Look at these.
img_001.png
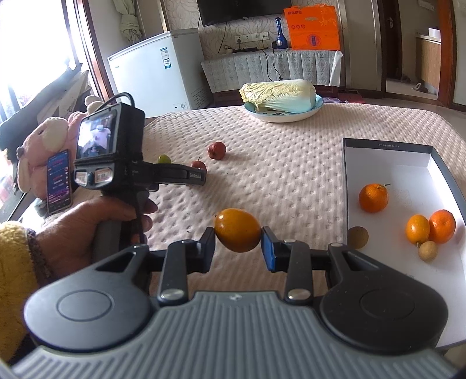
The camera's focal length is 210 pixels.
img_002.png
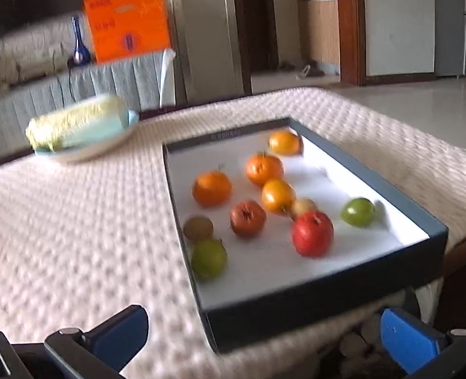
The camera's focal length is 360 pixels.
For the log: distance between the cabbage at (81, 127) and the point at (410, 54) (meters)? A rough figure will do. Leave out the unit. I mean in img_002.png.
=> 2.97
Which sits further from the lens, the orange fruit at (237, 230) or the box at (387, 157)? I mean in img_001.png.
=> box
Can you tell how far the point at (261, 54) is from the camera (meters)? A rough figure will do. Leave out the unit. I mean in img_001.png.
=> 1.57
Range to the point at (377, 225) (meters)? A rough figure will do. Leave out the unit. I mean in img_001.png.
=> 0.21
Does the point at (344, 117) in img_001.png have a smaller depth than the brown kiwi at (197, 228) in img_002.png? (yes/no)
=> no
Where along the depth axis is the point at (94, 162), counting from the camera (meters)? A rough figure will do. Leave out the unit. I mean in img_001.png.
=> 0.17
